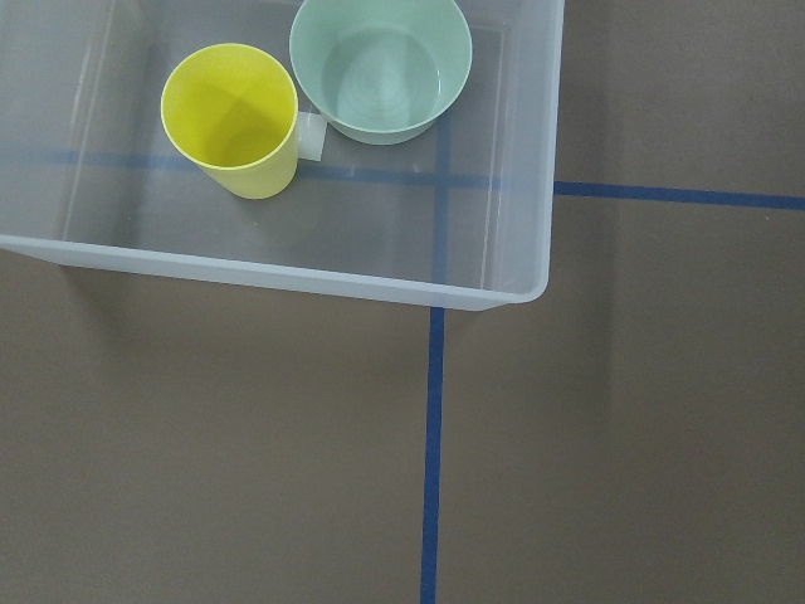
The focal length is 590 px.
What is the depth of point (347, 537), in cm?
37.5
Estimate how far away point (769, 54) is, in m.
0.442
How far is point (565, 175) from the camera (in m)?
0.419
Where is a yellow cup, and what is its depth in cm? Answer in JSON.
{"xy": [230, 103], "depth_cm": 38.1}
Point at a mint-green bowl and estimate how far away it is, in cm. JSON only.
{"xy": [381, 66], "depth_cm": 42.3}
